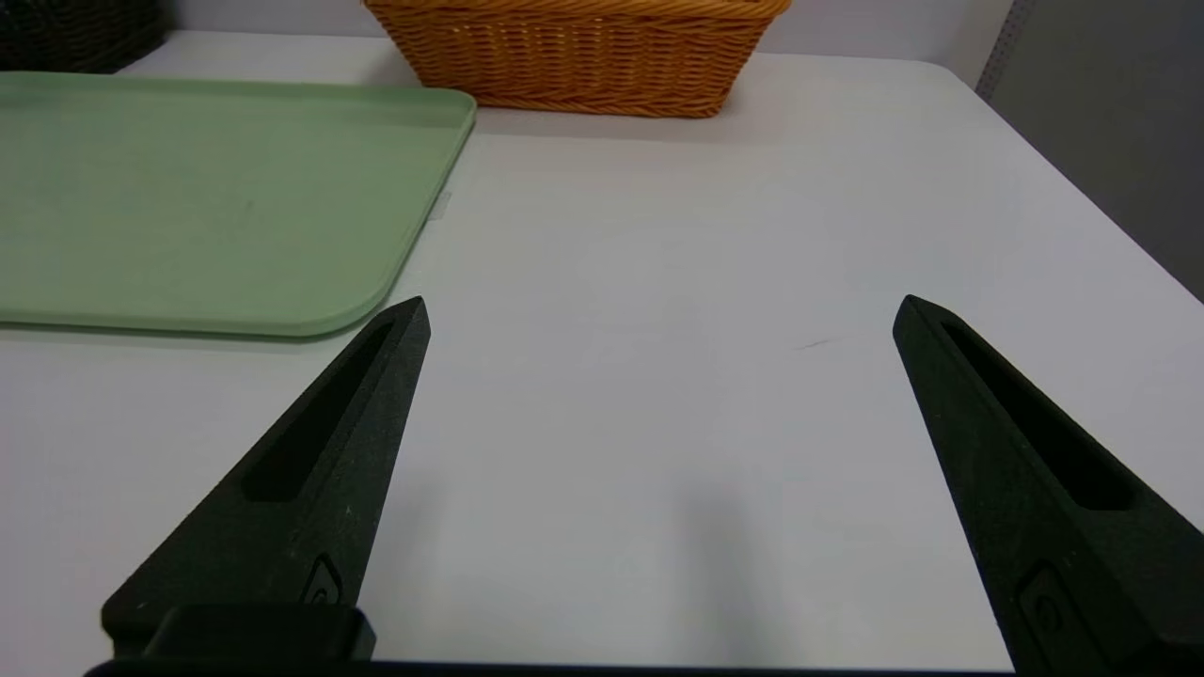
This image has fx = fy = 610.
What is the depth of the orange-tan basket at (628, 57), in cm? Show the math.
Actual span: about 23.7 cm
Opposite edges: (407, 58), (747, 58)
Apparent span = 747 - 407 = 340 px
Depth = focal length * actual span / apparent span = 610 * 23.7 / 340 = 42.5 cm
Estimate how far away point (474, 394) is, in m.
0.248
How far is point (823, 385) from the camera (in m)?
0.256
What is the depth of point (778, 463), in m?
0.226
